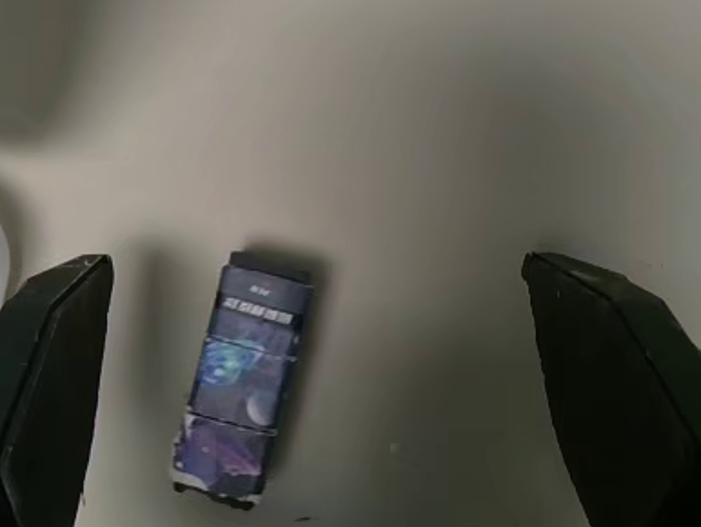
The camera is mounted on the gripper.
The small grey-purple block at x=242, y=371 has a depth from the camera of 0.121 metres.
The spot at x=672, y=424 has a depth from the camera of 0.084 metres.
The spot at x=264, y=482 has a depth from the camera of 0.122 metres.
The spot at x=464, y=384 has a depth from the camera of 0.135 metres.
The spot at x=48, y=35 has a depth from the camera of 0.129 metres.
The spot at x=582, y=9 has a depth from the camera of 0.132 metres.
